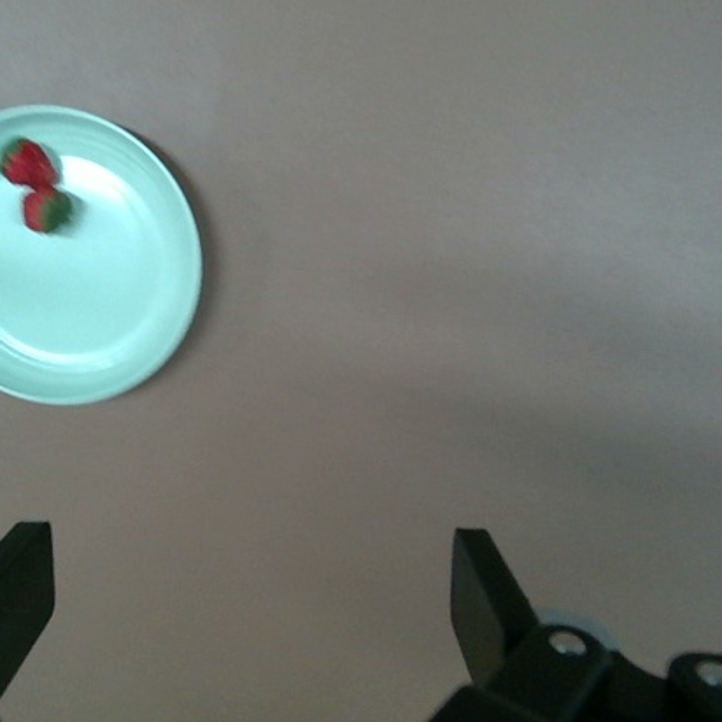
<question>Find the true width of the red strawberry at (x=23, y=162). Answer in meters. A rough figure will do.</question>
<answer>Somewhere near 0.03 meters.</answer>
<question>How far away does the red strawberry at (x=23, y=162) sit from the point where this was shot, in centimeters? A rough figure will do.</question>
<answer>Maybe 43 centimeters.</answer>
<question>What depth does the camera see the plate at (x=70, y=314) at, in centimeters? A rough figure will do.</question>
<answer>Somewhere near 47 centimeters.</answer>
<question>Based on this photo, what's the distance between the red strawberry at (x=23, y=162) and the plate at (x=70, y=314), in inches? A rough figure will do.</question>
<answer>It's about 4 inches.</answer>
